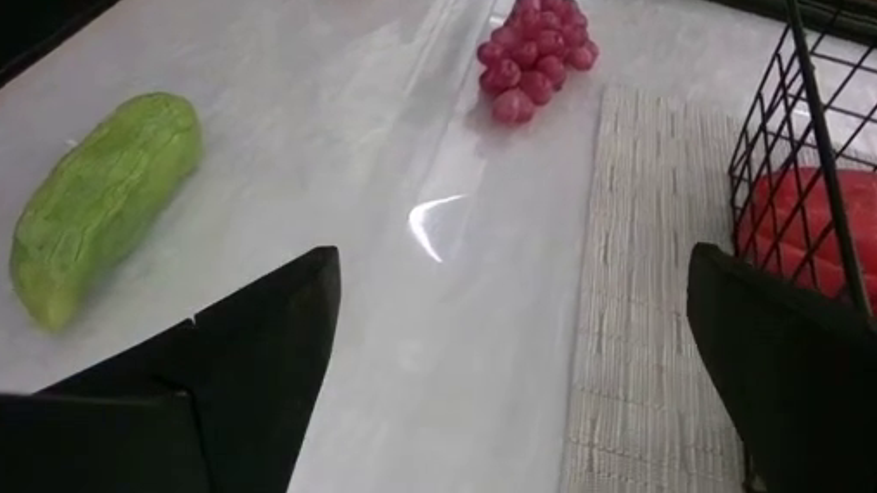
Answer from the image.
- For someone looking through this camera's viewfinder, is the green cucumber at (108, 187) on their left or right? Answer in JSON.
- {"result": "left"}
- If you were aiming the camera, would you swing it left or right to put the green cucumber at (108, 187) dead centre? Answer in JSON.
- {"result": "left"}
